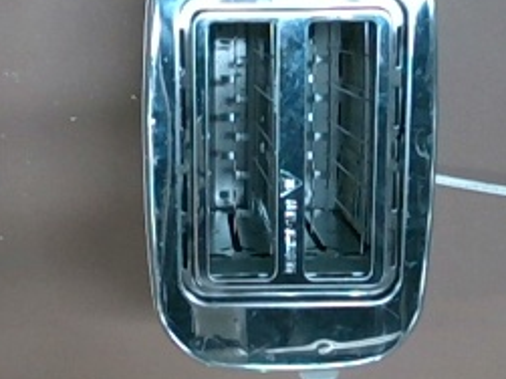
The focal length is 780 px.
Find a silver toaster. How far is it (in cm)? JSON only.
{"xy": [289, 21], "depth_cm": 40.0}
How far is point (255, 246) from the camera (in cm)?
47.7
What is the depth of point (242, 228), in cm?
51.3
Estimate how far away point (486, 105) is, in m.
0.583
